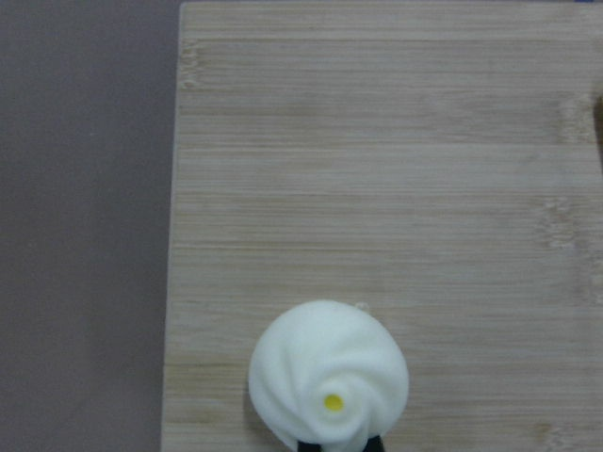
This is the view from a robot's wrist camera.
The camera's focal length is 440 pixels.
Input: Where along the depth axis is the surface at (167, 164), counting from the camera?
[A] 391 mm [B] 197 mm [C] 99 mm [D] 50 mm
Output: B
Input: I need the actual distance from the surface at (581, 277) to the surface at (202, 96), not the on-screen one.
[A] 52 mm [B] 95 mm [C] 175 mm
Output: C
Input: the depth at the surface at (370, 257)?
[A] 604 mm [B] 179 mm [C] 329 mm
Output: B
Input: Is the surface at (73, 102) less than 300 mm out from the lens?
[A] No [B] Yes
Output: B
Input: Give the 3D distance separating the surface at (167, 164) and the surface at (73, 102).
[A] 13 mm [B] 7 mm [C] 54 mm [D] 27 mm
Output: C
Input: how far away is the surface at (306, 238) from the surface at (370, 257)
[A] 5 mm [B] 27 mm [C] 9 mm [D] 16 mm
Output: B
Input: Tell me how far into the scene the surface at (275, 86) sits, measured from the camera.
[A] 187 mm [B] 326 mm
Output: A
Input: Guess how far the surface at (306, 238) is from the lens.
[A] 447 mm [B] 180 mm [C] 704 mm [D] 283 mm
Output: B
